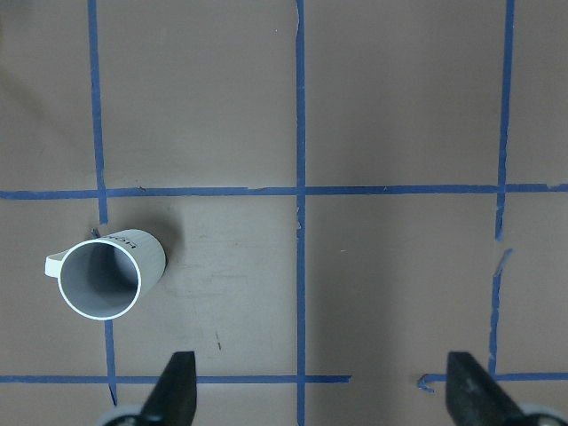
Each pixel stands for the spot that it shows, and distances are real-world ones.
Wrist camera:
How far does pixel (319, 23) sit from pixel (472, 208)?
Close to 28.4 cm.
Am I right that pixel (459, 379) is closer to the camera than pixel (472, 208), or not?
yes
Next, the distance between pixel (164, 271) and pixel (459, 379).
42.9 cm
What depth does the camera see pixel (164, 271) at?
Around 51.0 cm.
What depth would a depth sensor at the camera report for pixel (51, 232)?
It's 50.5 cm away.
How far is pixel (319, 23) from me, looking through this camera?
Roughly 47.6 cm.
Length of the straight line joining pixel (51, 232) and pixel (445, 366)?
Estimated: 51.7 cm.
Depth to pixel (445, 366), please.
Approximately 51.8 cm.
